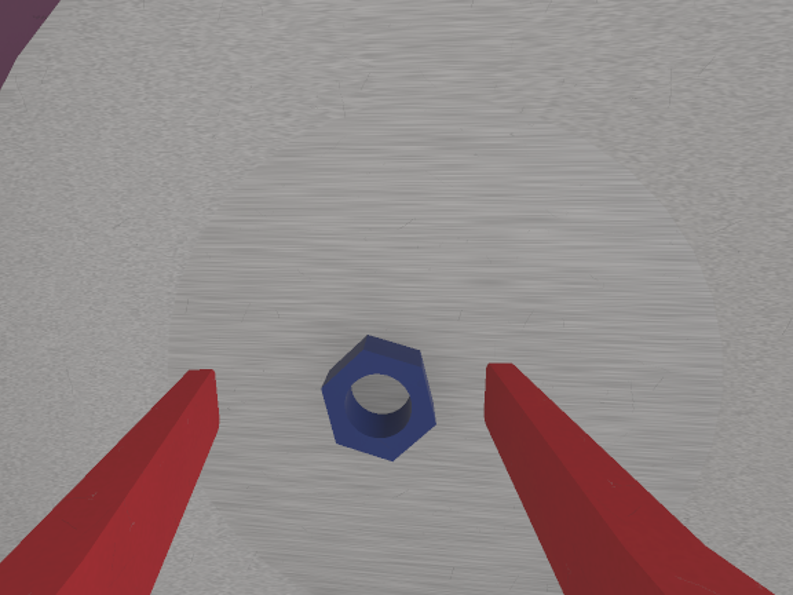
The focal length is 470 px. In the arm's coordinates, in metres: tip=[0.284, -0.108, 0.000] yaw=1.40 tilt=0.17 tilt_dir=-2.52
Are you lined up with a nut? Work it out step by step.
Nut: pixel (371, 424)
Going straight down, the gripper lands at: (356, 376)
Error right in the image: about 0.004 m
Error up in the image: about -0.016 m
Image right, in the arm's axes = (cos(yaw), sin(yaw)) = (cos(1.40), sin(1.40)) = (0.170, 0.985)
Image up, in the arm's axes = (-sin(yaw), cos(yaw)) = (-0.985, 0.170)
Move = error right * image right + error up * image up = 0.004 * (0.170, 0.985) + (-0.016) * (-0.985, 0.170) = (0.016, 0.001) m
Target = tip + move = (0.284, -0.108) + (0.016, 0.001) = (0.300, -0.107) m
Distance to move = sqrt(0.016^2 + 0.001^2) = 0.016 m
Lined up (within 0.02 m)? 0.016 < 0.02, so yes
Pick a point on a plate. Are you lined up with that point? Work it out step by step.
Plate: pixel (398, 208)
Going straight down, the gripper lands at: (356, 376)
Error right in the image: about 0.011 m
Error up in the image: about 0.041 m
Image right, in the arm's axes = (cos(yaw), sin(yaw)) = (cos(1.40), sin(1.40)) = (0.170, 0.985)
Image up, in the arm's axes = (-sin(yaw), cos(yaw)) = (-0.985, 0.170)
Move = error right * image right + error up * image up = 0.011 * (0.170, 0.985) + 0.041 * (-0.985, 0.170) = (-0.039, 0.018) m
Target = tip + move = (0.284, -0.108) + (-0.039, 0.018) = (0.245, -0.090) m
Distance to move = sqrt((-0.039)^2 + 0.018^2) = 0.043 m
Lined up (within 0.02 m)? 0.043 >= 0.02, so no
